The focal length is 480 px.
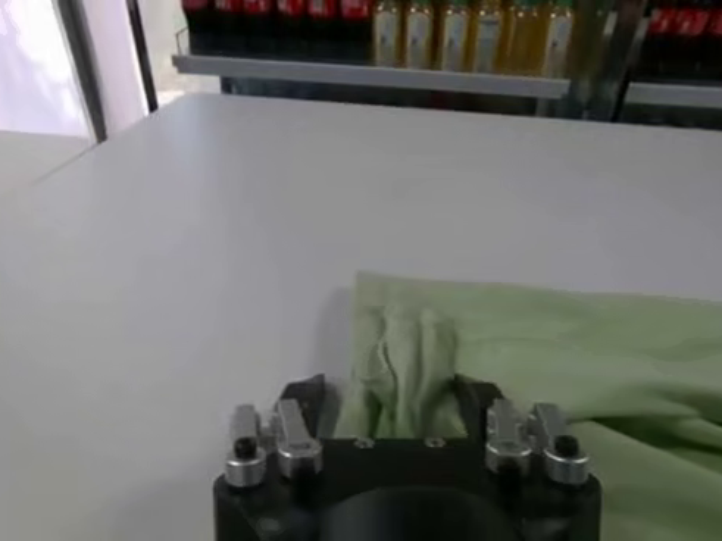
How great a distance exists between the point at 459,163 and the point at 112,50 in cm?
178.7

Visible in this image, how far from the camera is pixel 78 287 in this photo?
288 millimetres

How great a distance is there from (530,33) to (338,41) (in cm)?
40.8

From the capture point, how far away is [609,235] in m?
0.350

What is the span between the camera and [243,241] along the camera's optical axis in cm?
33.2

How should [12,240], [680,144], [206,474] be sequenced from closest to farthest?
[206,474], [12,240], [680,144]

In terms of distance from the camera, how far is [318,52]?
1.056 m

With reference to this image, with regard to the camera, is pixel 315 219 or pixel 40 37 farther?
pixel 40 37

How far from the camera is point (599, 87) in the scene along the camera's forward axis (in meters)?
0.961

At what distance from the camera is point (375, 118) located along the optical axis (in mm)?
525

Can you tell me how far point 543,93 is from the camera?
1045 millimetres

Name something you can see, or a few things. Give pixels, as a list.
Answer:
- shirt [409, 352]

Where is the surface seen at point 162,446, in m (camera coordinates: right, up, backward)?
(-0.085, -0.075, -0.205)

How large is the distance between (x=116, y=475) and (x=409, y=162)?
0.337 m

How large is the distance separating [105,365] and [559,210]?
0.329 metres

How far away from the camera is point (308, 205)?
14.70 inches

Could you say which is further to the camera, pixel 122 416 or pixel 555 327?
pixel 555 327

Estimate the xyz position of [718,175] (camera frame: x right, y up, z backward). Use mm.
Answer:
(328, 87, -438)
